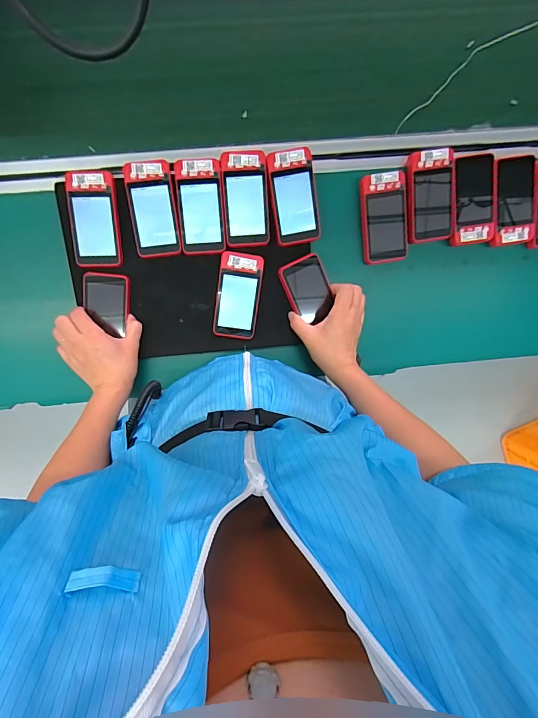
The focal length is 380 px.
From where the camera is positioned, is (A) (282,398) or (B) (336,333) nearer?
(A) (282,398)

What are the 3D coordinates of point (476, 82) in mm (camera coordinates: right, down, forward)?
(285, -377, 593)

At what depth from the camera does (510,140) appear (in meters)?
0.614

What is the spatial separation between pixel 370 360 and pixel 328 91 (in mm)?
387

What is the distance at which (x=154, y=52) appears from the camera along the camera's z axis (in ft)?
1.776

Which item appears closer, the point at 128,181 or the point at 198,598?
the point at 198,598

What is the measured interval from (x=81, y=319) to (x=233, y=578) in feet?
1.396

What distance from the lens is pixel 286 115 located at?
573 millimetres

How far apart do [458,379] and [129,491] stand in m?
1.705

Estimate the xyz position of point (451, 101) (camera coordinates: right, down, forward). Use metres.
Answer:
(0.253, -0.354, 0.593)

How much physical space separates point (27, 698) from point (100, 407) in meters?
0.363

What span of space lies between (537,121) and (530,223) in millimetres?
147

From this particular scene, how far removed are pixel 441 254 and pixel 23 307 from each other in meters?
0.645

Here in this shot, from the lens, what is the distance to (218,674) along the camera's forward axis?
0.172 meters

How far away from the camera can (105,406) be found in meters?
0.488

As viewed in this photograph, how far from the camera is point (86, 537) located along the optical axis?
228 millimetres

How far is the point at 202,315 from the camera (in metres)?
0.584

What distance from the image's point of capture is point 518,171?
60.7 centimetres

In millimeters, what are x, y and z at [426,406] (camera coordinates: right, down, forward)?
(723, 237, 1798)

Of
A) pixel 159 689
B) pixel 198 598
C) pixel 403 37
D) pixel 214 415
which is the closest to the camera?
pixel 159 689

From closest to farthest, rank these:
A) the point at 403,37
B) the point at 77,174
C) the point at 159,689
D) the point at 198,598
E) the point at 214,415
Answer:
the point at 159,689 → the point at 198,598 → the point at 214,415 → the point at 77,174 → the point at 403,37

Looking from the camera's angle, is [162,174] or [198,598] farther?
[162,174]

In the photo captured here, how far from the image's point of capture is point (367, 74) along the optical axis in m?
0.561
